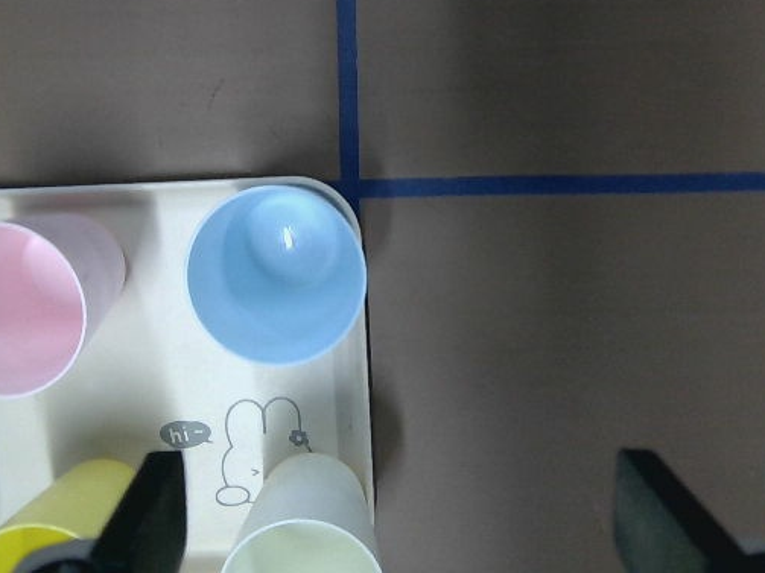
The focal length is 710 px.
> Distance the end effector must still advance to draw level with the blue tumbler near <274, 275>?
Approx. 0.220 metres.
> What is the two-direction offset between the gripper axis and the pale green tumbler near <301, 512>?
0.037 metres left and 0.098 metres down.
> Along the gripper's pointing direction, how far is the fingertip plane from the pale green tumbler near <301, 512>?
Approx. 0.152 metres.
> How far must I translate sideways so my jaws align with the blue tumbler near <274, 275>?
0.056 metres left.
